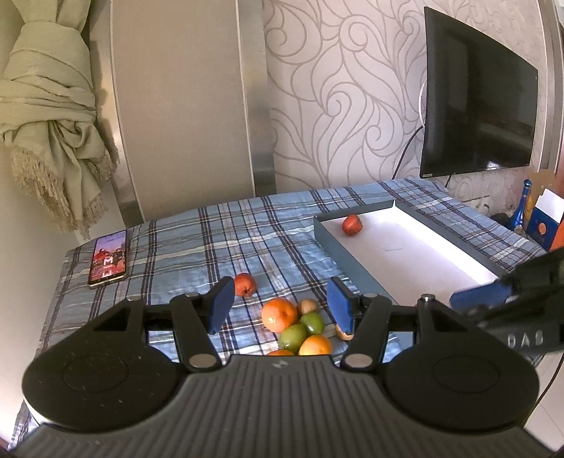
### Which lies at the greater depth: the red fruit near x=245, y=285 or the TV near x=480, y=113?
the TV

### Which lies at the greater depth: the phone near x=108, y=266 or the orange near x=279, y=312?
the phone

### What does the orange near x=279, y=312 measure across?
3.8 centimetres

